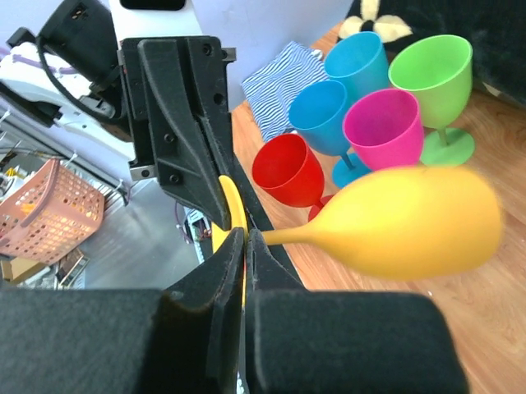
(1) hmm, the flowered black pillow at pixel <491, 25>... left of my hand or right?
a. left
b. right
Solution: b. right
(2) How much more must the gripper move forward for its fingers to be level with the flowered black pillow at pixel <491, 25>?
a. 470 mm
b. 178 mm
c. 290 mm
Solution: c. 290 mm
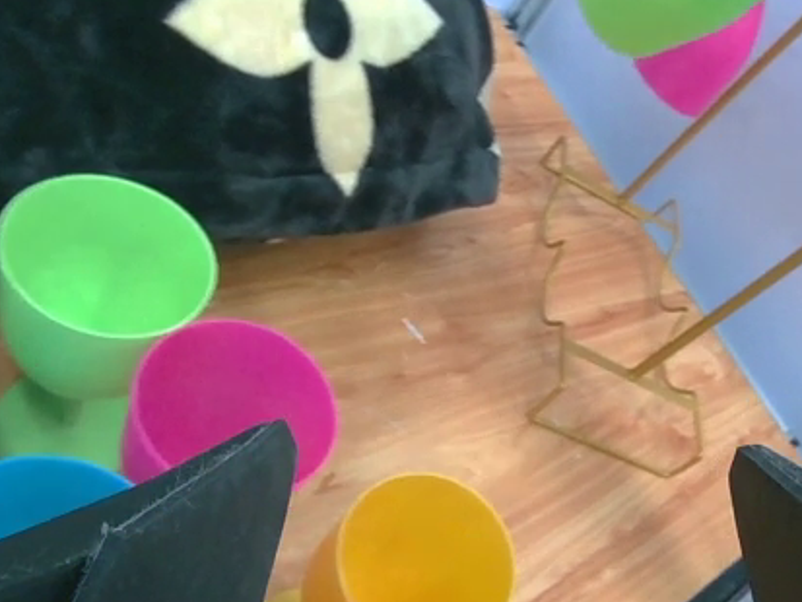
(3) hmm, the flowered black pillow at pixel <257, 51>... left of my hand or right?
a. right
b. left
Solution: b. left
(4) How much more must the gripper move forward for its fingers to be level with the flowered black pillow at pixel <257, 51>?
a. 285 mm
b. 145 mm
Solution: a. 285 mm
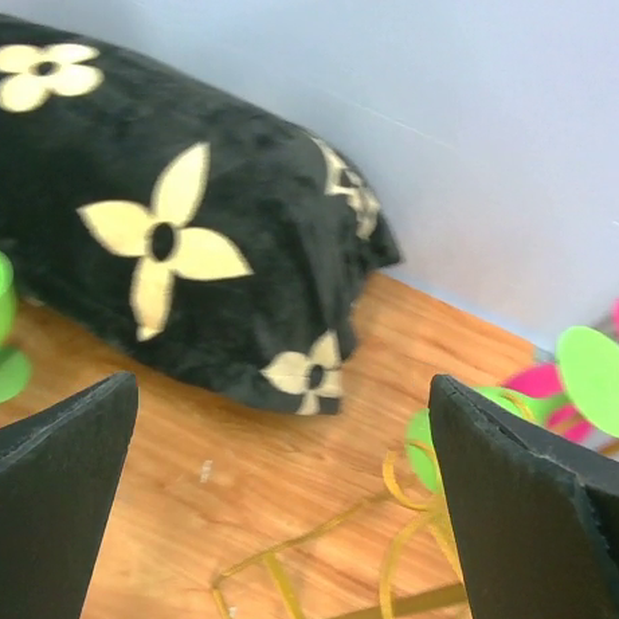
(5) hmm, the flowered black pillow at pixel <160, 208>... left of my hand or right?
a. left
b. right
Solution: a. left
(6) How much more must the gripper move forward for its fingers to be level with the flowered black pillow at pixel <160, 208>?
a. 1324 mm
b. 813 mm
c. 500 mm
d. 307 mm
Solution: d. 307 mm
